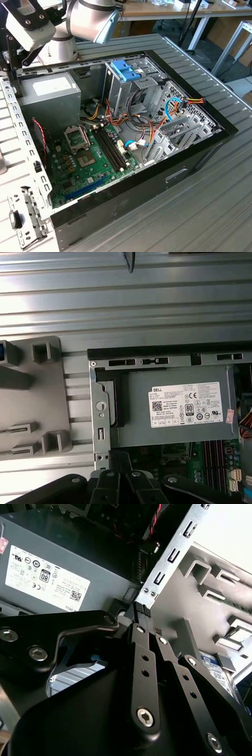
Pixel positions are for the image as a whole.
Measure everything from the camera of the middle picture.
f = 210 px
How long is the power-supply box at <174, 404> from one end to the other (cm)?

12.0 centimeters

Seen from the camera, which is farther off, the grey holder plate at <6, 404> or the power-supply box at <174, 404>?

the grey holder plate

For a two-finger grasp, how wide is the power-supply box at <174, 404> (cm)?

7.8 centimeters

